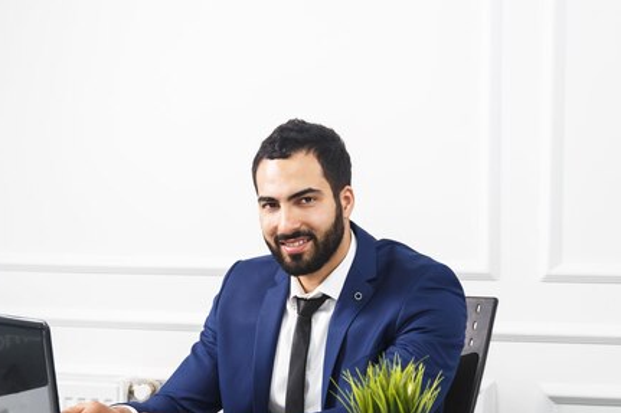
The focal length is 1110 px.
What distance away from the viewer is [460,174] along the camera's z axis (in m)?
3.51

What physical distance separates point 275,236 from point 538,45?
4.59 ft

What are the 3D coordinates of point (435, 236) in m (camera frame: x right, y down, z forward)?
(0.40, 0.10, 3.51)

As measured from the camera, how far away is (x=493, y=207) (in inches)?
136

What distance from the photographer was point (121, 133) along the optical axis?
376 centimetres

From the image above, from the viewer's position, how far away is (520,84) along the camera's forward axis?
11.5 ft

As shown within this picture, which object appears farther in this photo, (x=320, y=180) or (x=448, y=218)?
(x=448, y=218)

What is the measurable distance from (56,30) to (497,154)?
1.57 m

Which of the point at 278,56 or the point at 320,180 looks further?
the point at 278,56

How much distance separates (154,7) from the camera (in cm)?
377

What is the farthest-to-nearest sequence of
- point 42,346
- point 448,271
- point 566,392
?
point 566,392, point 448,271, point 42,346

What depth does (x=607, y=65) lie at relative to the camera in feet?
11.3

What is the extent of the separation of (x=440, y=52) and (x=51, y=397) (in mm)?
2132

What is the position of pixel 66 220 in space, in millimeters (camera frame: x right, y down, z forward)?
(-838, 49, 3789)

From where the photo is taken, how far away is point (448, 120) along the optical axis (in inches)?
139

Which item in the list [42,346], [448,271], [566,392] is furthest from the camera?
[566,392]

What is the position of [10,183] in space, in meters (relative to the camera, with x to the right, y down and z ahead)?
(-1.05, -0.08, 3.84)

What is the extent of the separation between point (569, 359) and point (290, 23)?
4.58 ft

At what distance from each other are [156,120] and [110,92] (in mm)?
194

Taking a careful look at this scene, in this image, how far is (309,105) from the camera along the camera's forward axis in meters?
3.63

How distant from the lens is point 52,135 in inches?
150

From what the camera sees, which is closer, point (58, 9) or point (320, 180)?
point (320, 180)

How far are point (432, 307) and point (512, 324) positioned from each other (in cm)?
117
